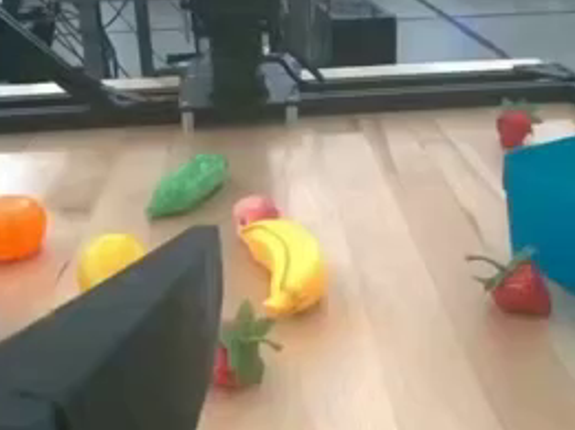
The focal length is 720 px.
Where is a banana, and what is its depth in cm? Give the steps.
Pixel: (283, 263)
Edge pixels: (266, 271), (322, 252)
Apparent size = √((322 - 266)² + (271 - 252)²) = 59 px
True size ≈ 3.6 cm
Distance from the camera = focal length · true size / apparent size = 720 · 3.6 / 59 = 43.9 cm
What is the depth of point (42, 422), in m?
0.055
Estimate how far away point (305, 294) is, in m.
0.416
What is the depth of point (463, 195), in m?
0.579
